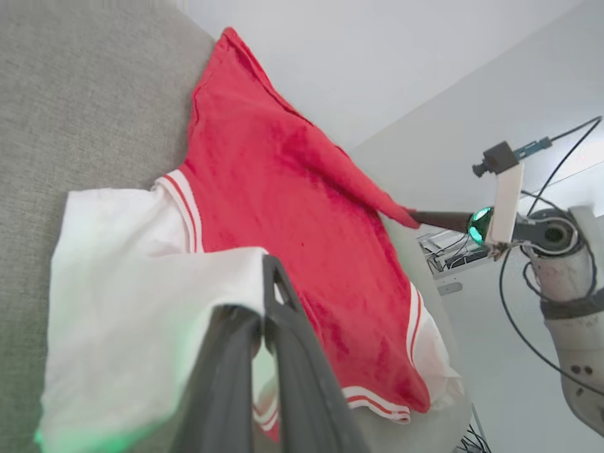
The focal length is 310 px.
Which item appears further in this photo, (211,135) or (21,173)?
(211,135)

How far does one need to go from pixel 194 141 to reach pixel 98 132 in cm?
6.2

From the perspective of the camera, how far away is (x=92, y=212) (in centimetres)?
12.6

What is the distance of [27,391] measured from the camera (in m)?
0.10

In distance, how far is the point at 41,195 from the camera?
0.391 feet

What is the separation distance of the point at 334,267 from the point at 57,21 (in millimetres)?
269

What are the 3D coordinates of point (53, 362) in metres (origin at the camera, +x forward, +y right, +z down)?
(0.104, -0.092, 0.051)

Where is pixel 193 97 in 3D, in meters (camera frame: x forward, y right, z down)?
(0.220, -0.081, -0.096)

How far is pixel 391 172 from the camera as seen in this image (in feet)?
3.31

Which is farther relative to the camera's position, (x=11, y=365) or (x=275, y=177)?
(x=275, y=177)

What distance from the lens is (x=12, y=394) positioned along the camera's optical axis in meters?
0.10

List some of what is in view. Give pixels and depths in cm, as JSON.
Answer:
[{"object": "garment", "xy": [270, 175], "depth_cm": 26.7}]

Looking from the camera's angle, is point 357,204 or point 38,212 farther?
point 357,204

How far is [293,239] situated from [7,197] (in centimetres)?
18.7

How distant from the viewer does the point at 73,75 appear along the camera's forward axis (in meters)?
0.15

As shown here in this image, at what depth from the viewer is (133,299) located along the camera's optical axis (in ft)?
0.37

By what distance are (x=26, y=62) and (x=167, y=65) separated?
0.10 m

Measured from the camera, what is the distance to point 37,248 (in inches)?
4.43
